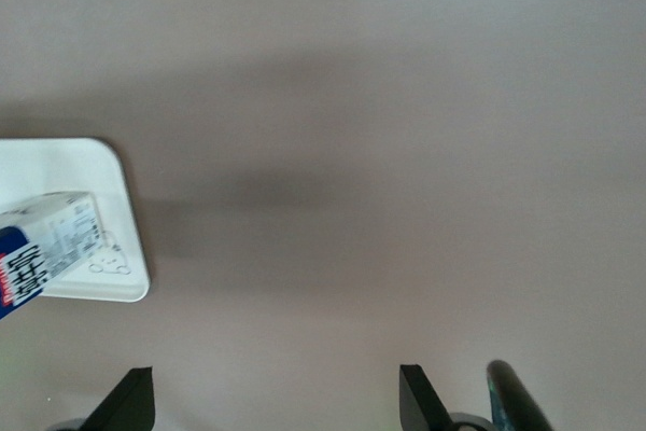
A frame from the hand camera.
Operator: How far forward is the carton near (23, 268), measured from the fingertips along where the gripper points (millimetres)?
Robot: 240 mm
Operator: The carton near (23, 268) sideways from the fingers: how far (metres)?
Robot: left by 0.260 m
